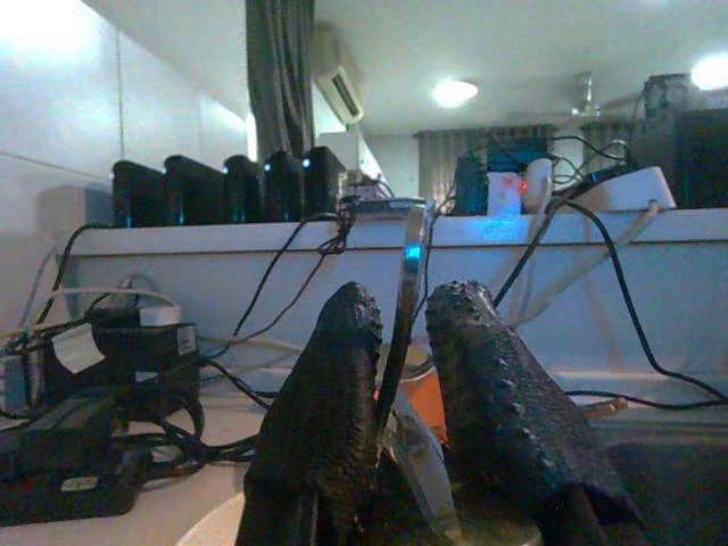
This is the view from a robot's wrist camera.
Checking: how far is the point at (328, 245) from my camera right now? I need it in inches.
19.8 inches
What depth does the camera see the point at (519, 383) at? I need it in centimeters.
6.4 centimeters
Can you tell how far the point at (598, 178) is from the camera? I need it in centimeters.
55.7 centimeters
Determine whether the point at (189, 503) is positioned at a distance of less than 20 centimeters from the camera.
No
